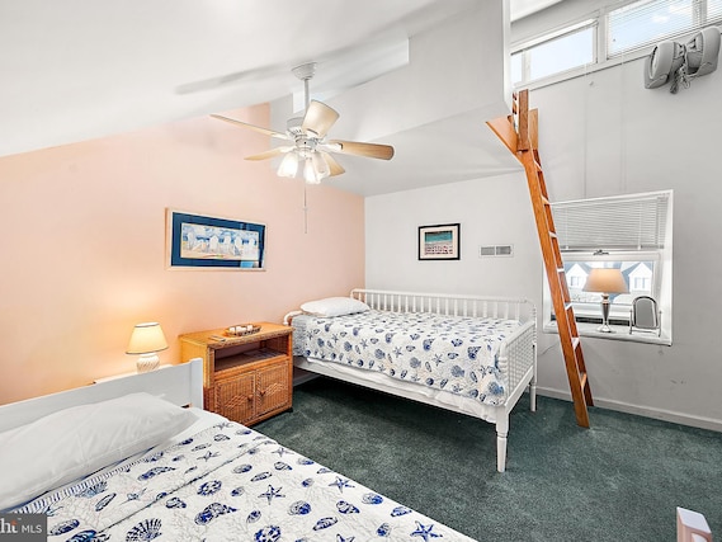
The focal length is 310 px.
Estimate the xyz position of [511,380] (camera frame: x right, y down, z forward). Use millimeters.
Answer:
(1034, 745, 2122)

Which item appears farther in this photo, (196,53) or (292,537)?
(196,53)

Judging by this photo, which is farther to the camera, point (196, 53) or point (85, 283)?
point (85, 283)

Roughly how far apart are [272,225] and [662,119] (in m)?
3.54

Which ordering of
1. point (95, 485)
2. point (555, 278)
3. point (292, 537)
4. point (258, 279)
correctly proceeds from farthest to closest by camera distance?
point (258, 279), point (555, 278), point (95, 485), point (292, 537)

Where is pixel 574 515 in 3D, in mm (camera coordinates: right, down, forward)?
(1099, 1260, 1594)

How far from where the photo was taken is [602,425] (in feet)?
8.17

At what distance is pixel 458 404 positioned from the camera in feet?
6.96

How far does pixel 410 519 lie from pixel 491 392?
4.22 feet

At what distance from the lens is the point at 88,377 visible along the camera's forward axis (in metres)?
2.07

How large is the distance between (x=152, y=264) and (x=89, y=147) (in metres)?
0.84

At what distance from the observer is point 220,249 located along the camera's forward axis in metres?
2.75

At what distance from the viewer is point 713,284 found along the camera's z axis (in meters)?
2.39

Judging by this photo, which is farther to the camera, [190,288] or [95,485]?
[190,288]

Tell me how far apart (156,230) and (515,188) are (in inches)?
128

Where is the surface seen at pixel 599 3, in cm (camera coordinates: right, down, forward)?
(218, -245, 283)

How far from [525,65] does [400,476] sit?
392cm

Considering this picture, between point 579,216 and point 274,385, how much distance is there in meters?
3.22

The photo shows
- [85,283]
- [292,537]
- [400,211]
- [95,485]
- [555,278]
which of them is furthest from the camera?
[400,211]

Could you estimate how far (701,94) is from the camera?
240 centimetres

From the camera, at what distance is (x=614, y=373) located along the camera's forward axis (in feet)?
9.08

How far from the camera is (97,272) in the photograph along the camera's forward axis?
2094mm

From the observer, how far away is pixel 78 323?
2016 millimetres
